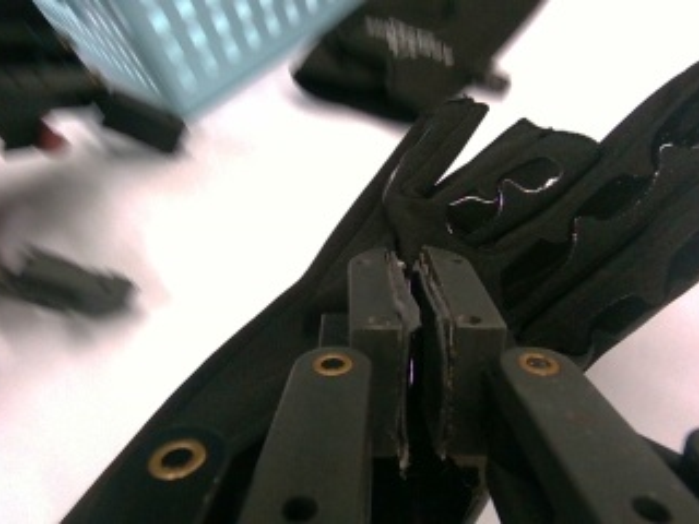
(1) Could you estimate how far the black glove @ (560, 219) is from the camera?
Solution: roughly 10.5 centimetres
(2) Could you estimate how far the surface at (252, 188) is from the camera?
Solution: roughly 22.9 centimetres
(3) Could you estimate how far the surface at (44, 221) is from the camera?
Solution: roughly 24.2 centimetres
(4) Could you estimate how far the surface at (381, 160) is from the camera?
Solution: roughly 22.4 centimetres
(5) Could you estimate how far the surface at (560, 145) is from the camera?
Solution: roughly 10.7 centimetres
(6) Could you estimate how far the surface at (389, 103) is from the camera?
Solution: roughly 23.0 centimetres
